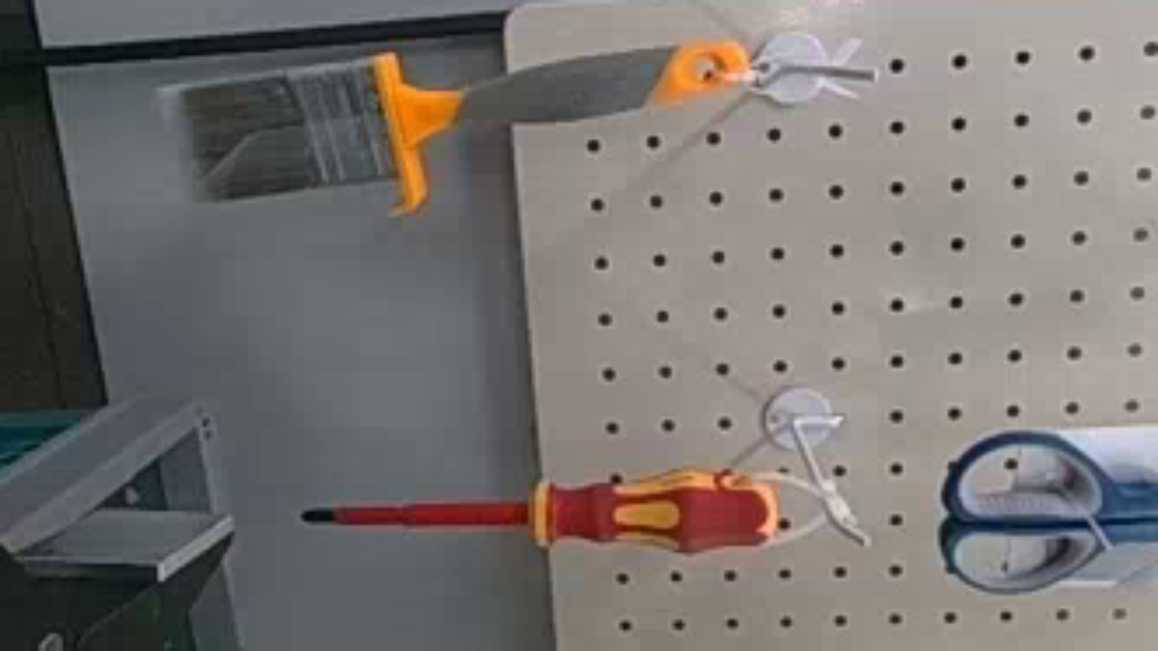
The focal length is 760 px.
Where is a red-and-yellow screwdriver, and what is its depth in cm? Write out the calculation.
Pixel: (687, 512)
Edges: (306, 511), (778, 511)
Size in the image = 778 − 306 = 472 px
True size ≈ 19.7 cm
Distance from the camera = focal length × true size ÷ size in the image = 760 × 19.7 ÷ 472 = 31.7 cm
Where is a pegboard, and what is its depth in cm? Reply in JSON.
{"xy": [1012, 243], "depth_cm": 36.4}
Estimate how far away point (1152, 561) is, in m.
0.303
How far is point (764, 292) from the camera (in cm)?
37.5
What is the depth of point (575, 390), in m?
0.391
